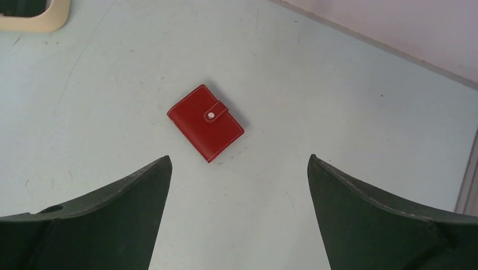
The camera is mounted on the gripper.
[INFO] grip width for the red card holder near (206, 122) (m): 0.104
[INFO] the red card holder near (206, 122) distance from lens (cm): 37.9
